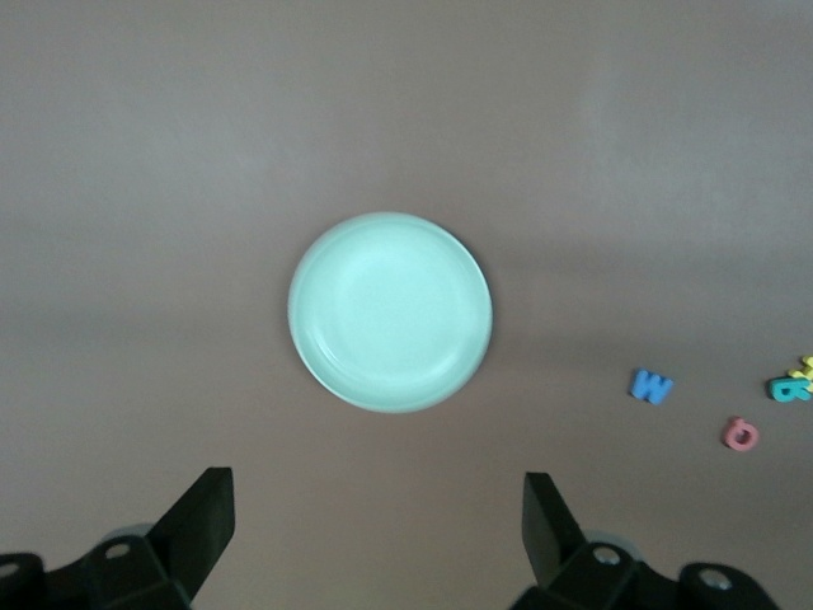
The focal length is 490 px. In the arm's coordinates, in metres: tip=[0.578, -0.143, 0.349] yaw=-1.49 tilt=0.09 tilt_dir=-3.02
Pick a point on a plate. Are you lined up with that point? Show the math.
Plate: at (390, 299)
Spot straight below the gripper: (399, 309)
Gap right in the picture ~ -0.008 m
Gap up in the picture ~ 0.011 m
Picture right, in the arm's axes = (cos(yaw), sin(yaw)) = (cos(-1.49), sin(-1.49)) = (0.081, -0.997)
Picture up, in the arm's axes = (-sin(yaw), cos(yaw)) = (0.997, 0.081)
Move = gap right * picture right + gap up * picture up = -0.008 * (0.081, -0.997) + 0.011 * (0.997, 0.081) = (0.010, 0.009) m
New position = tip + move = (0.578, -0.143) + (0.010, 0.009) = (0.588, -0.134) m
Length of the move = sqrt(0.010**2 + 0.009**2) = 0.013 m
Lined up (within 0.02 m)? 0.013 < 0.02, so yes
